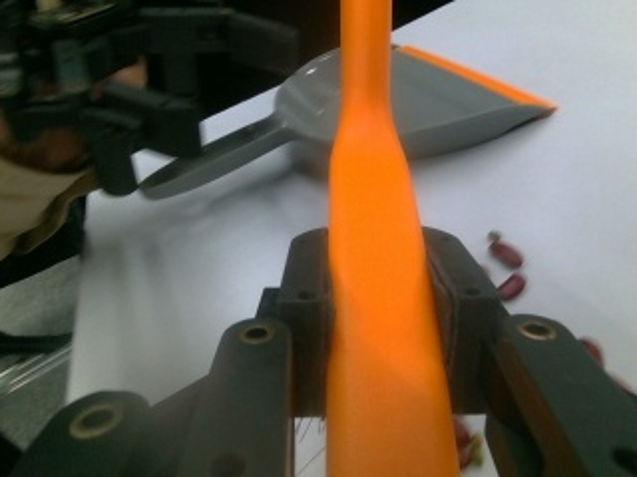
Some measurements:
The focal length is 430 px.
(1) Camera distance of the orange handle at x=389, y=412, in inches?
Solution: 2.7in.
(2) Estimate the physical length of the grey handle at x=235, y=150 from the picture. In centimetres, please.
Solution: 10.2cm.
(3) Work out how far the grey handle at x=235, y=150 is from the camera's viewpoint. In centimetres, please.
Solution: 28.7cm.
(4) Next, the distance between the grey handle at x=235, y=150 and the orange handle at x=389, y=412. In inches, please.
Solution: 9.7in.
